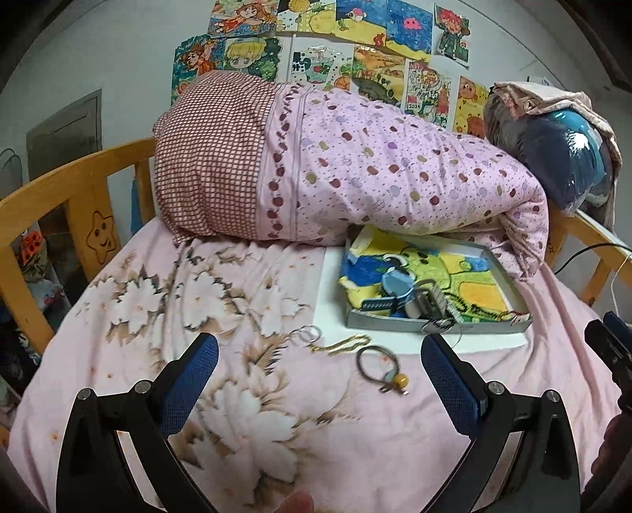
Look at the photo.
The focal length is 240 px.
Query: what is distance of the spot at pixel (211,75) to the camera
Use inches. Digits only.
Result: 16.9
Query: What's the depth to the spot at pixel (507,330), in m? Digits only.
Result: 0.305
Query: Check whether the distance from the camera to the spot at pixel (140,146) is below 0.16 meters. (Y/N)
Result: N
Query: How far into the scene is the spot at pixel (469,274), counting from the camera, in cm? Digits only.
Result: 43.9
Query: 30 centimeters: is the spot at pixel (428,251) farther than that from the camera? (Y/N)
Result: Y
